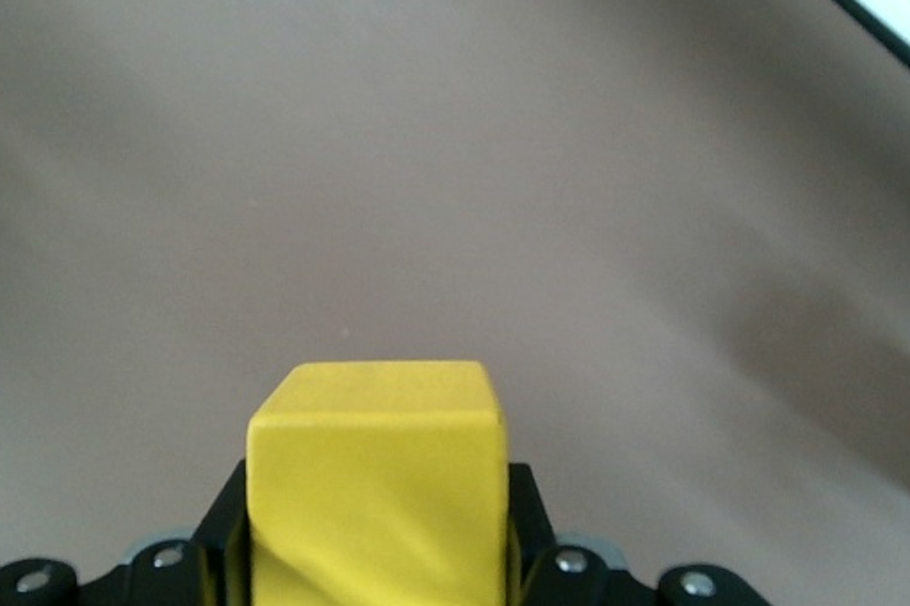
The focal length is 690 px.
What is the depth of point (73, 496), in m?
0.605
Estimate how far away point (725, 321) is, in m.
0.563
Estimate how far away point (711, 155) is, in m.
0.547
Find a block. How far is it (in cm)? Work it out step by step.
Position in the image: (378, 458)
Opposite edges: (250, 514), (507, 511)
Apparent span = √((507 − 250)² + (514 − 511)²) = 257 px
Physical span ≈ 5.1 cm
Distance from the camera = focal length × physical span / apparent span = 690 × 5.1 / 257 = 13.7 cm
